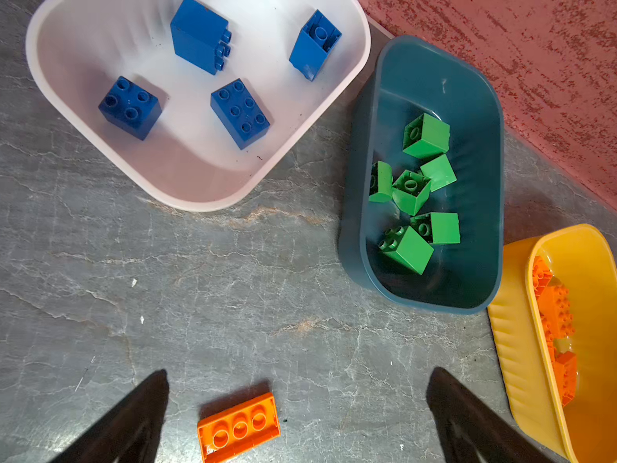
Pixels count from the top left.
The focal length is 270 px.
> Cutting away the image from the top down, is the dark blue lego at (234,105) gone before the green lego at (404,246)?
yes
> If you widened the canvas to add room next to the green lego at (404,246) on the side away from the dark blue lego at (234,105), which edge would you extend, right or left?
right
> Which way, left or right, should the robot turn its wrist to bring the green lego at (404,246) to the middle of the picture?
right
